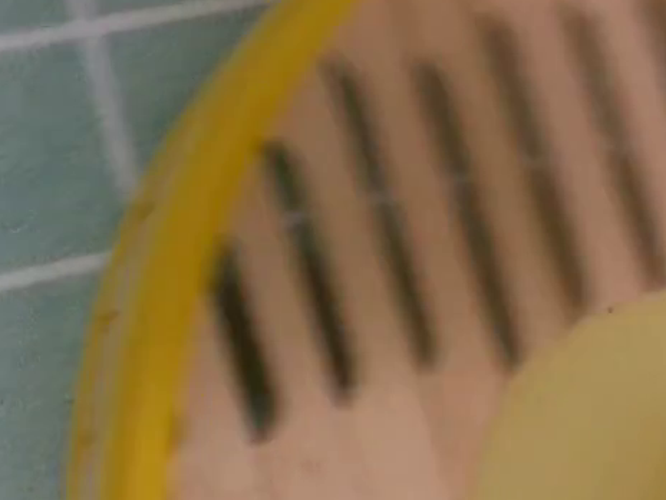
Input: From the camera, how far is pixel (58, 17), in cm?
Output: about 22.4 cm
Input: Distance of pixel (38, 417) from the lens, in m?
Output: about 0.214 m
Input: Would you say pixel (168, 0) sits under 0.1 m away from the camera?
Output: nope
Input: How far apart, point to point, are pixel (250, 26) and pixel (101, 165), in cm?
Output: about 3.7 cm
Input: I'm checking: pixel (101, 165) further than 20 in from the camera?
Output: nope
